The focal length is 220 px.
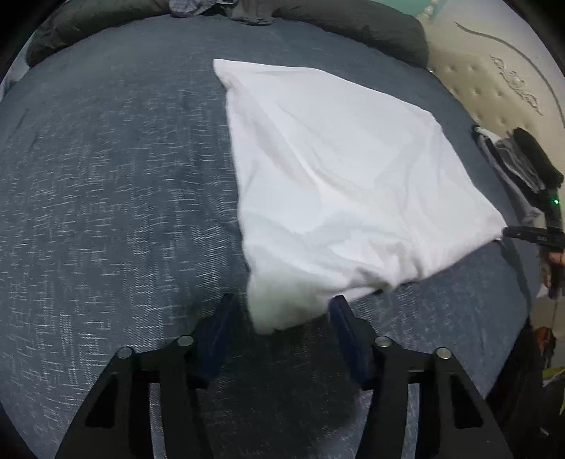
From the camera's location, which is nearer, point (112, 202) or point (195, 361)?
point (195, 361)

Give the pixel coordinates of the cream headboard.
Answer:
(494, 81)

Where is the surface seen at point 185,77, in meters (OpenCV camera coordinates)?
(-0.113, -0.194, 0.189)

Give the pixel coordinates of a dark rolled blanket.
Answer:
(353, 24)

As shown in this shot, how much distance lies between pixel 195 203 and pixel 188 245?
0.102ft

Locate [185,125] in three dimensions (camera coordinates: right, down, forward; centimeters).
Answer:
(-8.4, -10.1, 16.1)

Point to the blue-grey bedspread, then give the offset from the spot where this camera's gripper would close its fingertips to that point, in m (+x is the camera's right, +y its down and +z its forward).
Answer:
[106,176], offset (-0.131, -0.084, -0.009)

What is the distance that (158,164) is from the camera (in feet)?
0.459

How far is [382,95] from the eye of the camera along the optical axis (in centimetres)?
29.0

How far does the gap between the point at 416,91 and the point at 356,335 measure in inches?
29.28

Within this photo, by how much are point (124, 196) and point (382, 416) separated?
0.582 feet

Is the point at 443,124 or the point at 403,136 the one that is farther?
the point at 443,124

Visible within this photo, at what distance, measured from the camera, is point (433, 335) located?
0.154m

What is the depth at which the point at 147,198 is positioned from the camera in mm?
129

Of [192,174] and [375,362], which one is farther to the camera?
[192,174]

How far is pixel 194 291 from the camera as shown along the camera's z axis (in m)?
0.120

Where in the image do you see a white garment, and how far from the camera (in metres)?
(338, 184), 0.170 metres

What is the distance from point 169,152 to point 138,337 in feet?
0.438

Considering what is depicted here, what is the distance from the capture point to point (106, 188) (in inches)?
4.70

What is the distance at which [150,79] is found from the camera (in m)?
0.174

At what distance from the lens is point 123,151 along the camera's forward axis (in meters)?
0.132
